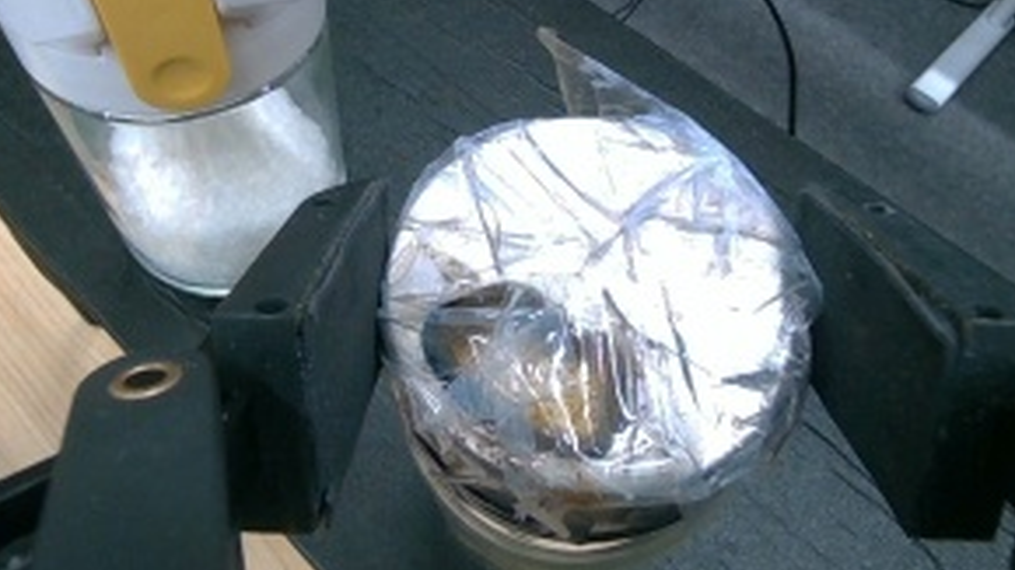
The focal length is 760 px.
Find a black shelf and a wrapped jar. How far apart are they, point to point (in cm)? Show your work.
Black shelf: at (484, 26), depth ≈ 28.0 cm
Wrapped jar: at (589, 323), depth ≈ 7.9 cm
Difference in the image plane ≈ 7.6 cm
Depth difference = 28.0 - 7.9 = 20.1 cm
Total distance = √(difference in the image plane² + depth difference²) = √(7.6² + 20.1²) = 21.5 cm
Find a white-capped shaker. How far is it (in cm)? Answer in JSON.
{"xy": [141, 8], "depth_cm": 10.7}
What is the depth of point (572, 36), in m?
0.28
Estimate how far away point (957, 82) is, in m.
1.48
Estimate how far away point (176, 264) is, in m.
0.19
